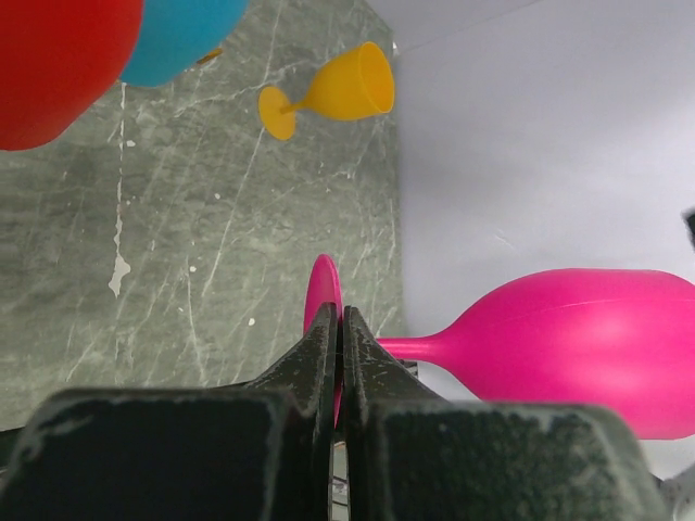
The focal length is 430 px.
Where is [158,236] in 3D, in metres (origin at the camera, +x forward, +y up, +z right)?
(0.435, 0.028, -0.193)

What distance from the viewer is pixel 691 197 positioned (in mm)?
666

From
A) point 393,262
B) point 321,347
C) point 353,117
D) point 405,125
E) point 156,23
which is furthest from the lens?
point 405,125

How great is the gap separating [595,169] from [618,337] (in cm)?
69.5

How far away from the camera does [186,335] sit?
45.4 centimetres

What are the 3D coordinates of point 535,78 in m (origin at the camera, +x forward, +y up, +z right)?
(0.815, 0.357, 0.366)

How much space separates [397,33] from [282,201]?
23.04 inches

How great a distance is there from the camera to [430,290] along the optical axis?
0.901 metres

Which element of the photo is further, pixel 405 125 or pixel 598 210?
pixel 405 125

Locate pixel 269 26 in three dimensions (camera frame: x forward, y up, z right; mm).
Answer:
(603, 338, -109)

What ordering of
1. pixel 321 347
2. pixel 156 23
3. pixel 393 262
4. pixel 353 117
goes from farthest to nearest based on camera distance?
pixel 393 262 → pixel 353 117 → pixel 156 23 → pixel 321 347

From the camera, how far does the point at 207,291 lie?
481mm

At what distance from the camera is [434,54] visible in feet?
3.089

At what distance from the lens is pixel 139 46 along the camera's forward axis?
20.5cm

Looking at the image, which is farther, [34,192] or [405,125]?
[405,125]

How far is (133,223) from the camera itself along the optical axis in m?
0.414

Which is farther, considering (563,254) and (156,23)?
(563,254)

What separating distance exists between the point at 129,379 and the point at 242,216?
0.228 m

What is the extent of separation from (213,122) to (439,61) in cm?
62.7

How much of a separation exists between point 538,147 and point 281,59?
0.499 meters

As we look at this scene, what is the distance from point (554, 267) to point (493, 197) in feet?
0.587

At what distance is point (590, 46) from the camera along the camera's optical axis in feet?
2.512

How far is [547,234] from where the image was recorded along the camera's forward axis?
0.780m
